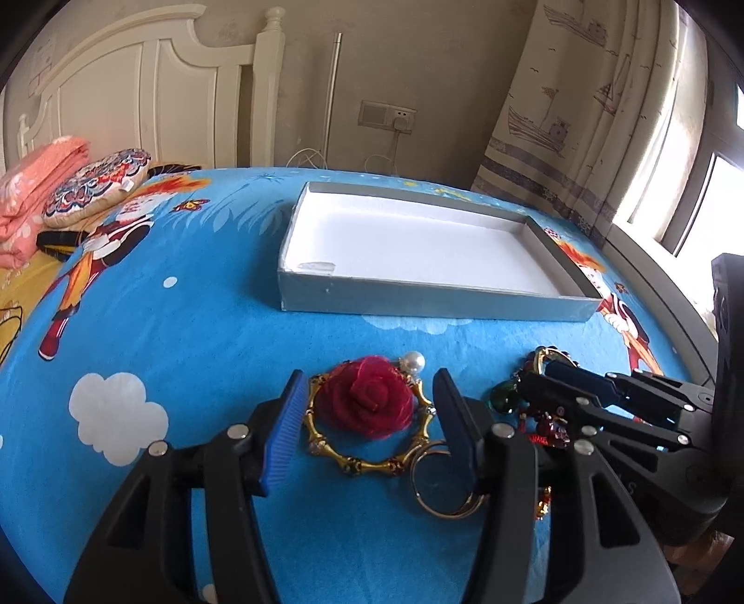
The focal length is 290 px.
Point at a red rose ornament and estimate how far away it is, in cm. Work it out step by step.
Pixel: (365, 395)
Edges: (347, 429), (394, 366)
Apparent size = √((394 − 347)² + (429 − 366)²) = 79 px
Actual size ≈ 3.9 cm
Distance = focal length × actual size / apparent size = 290 × 3.9 / 79 = 14.3 cm
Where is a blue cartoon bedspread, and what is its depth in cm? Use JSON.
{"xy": [161, 332], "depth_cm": 15.9}
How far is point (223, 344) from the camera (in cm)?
16.3
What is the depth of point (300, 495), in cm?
10.9
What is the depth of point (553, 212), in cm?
58.4
